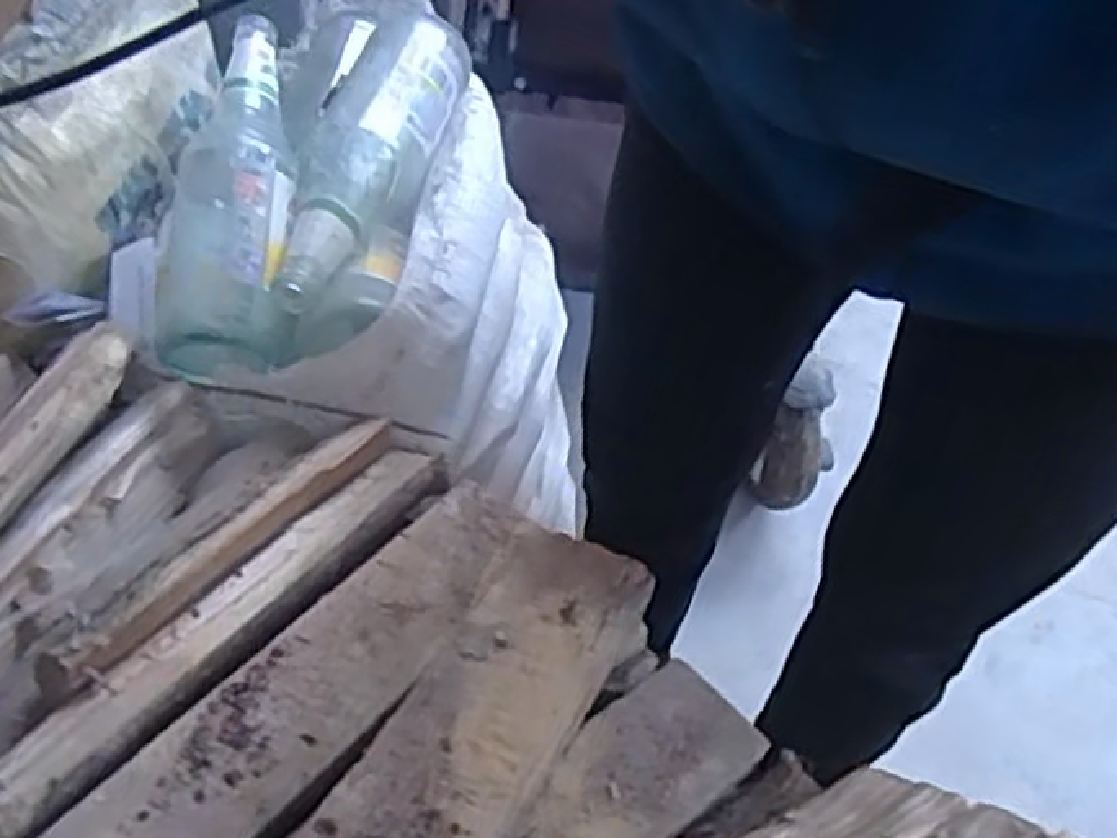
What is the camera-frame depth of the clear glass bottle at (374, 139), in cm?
67.2
